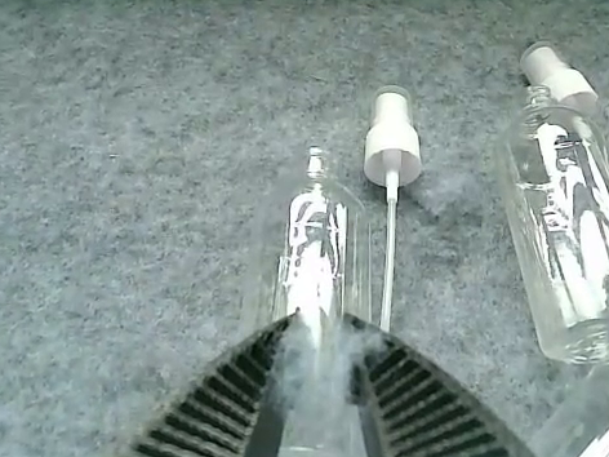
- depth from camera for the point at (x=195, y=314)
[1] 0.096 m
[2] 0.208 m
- 2
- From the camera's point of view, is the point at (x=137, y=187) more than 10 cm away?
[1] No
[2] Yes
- 2
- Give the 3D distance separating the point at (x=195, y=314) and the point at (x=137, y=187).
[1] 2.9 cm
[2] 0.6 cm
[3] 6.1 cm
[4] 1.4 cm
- 3
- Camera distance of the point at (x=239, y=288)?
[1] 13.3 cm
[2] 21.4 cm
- 2
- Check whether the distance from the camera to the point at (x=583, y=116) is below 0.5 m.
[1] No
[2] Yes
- 2
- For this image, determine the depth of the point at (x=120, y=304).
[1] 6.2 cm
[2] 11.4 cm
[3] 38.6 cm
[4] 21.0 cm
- 4
